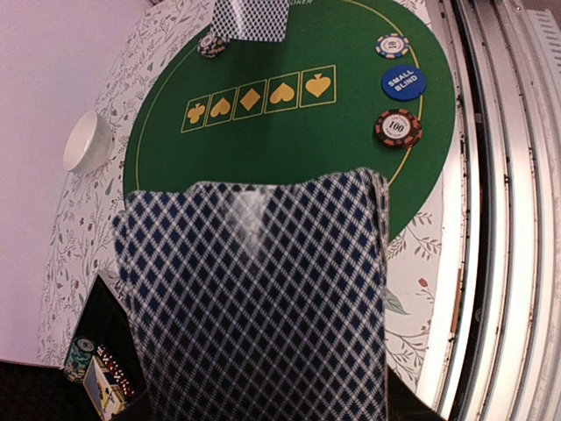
1. How far does the chip at (398, 128) lie from the point of view of this shot? (in centimeters) Tell me briefly.
Roughly 25.4 cm from the viewpoint.
2. Range to the deck at (254, 307)? (in centimeters) Tell me briefly.
It's 6.2 cm away.
3. I want to know how far the button at (403, 82) is from the camera. (in centimeters) Tell me briefly.
It's about 27.4 cm away.
4. Depth reading at pixel (315, 48)? (in centimeters) Tell me briefly.
I'd say 34.1 cm.
5. Find the real distance, not the image one, between the button at (403, 82) and the chip at (398, 128). (in centimeters) Tell me briefly.
Around 6.3 cm.
